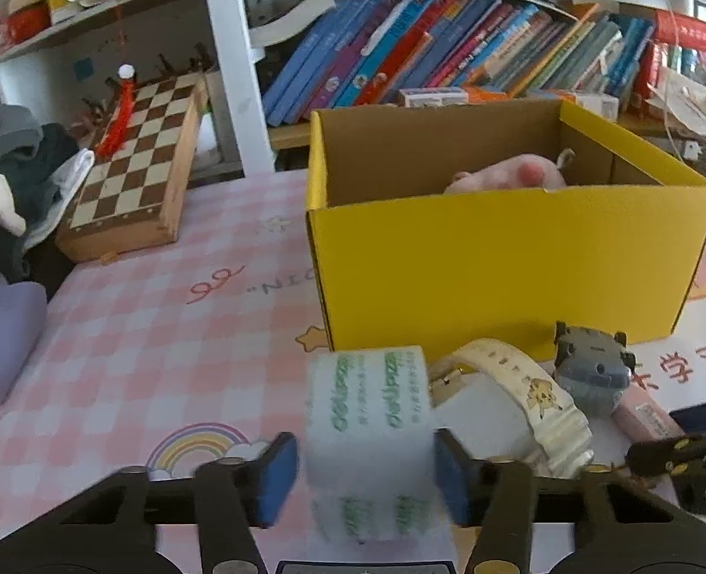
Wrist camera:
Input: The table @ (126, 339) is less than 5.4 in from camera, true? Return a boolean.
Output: False
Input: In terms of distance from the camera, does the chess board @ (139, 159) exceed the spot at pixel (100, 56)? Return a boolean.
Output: False
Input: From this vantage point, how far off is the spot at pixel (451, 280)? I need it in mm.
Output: It's about 220 mm away.
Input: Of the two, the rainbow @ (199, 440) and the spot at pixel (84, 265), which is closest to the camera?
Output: That would be the rainbow @ (199, 440).
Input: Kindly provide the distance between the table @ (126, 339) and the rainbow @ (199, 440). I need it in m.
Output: Straight line: 0.139 m.
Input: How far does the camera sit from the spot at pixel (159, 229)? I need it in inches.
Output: Looks like 17.2 in.
